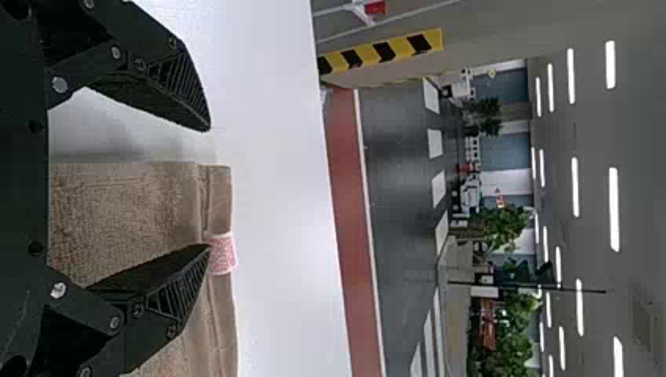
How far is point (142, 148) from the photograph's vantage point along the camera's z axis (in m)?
0.19

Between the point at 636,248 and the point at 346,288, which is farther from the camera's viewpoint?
the point at 636,248

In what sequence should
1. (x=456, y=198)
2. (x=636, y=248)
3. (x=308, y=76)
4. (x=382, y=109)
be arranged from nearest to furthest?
(x=308, y=76) < (x=382, y=109) < (x=636, y=248) < (x=456, y=198)

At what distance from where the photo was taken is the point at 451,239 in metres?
7.75

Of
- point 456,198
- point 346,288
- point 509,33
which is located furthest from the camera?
point 456,198

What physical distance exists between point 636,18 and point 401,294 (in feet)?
10.08

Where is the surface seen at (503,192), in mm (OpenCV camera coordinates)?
(4909, 154, 9775)

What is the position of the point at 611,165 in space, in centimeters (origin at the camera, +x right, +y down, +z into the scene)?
(414.2, -31.8, 500.7)

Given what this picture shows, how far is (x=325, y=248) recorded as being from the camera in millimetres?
384

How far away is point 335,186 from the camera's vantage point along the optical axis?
238.6 centimetres

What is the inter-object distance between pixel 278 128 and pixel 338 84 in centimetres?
220.1

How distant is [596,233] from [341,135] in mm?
5801

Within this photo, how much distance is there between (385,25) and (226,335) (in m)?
1.85

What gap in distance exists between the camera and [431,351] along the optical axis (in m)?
5.12

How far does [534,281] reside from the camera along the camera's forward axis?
5.62 metres

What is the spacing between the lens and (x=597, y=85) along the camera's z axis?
538.2 centimetres

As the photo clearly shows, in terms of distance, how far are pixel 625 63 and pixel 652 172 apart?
1.53 metres

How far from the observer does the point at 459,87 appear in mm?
8051

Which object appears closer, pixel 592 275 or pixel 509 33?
pixel 509 33

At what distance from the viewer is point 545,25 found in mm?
1585

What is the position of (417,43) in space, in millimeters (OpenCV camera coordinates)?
(435, -748, 1761)

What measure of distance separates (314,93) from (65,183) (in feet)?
0.90

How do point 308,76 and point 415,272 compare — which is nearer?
point 308,76
